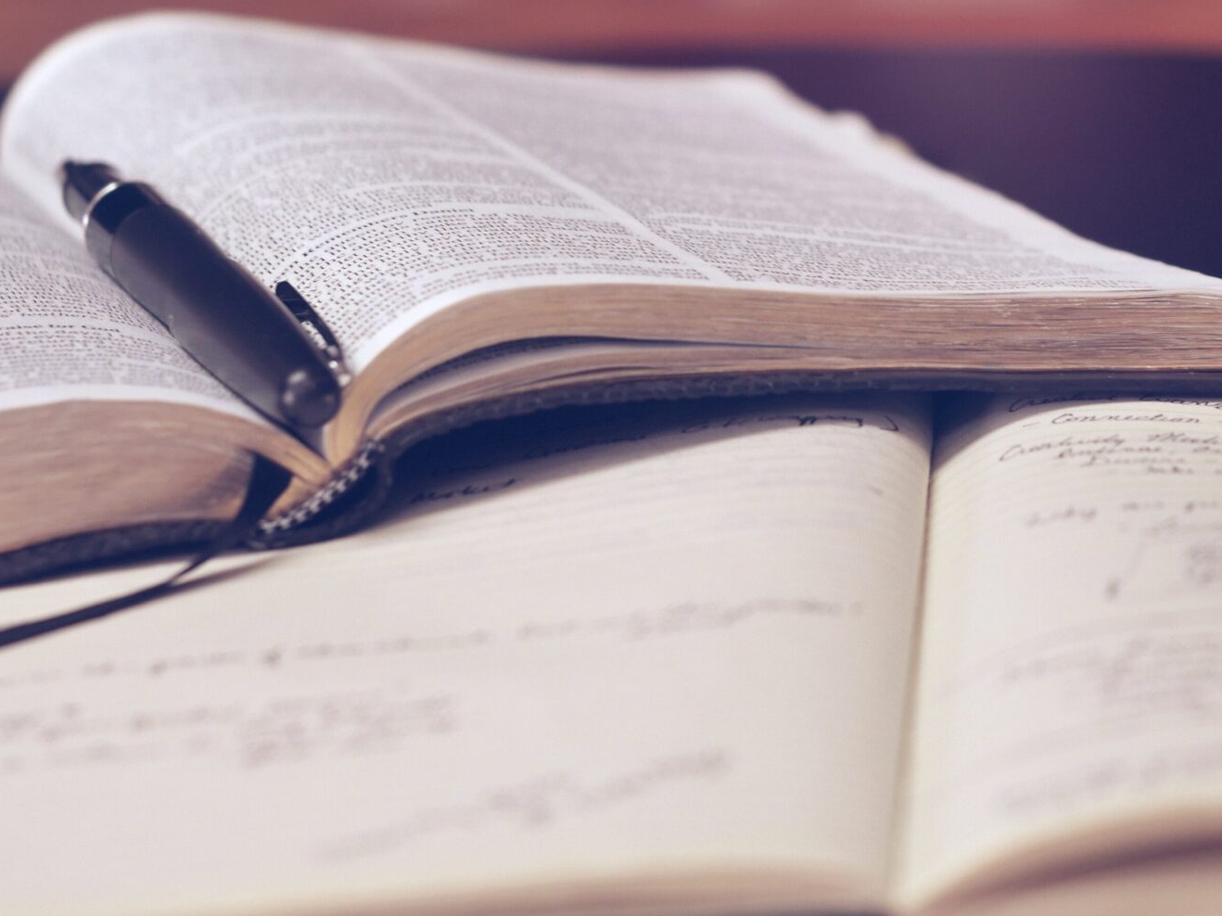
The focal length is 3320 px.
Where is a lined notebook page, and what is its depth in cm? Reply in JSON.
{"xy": [388, 721], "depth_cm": 35.5}
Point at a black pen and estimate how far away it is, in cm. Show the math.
Position in the image: (205, 298)
Endpoints: (62, 165), (333, 414)
Size in the image = √((333 − 62)² + (414 − 165)²) = 368 px
True size ≈ 4.7 cm
Depth = focal length × true size / size in the image = 3320 × 4.7 / 368 = 42.4 cm
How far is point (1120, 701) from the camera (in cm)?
34.6
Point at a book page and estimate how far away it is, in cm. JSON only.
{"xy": [520, 177], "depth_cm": 46.6}
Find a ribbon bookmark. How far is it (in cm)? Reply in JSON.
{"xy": [88, 612], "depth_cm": 38.4}
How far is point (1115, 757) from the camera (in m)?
0.337
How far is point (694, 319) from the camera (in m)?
0.422
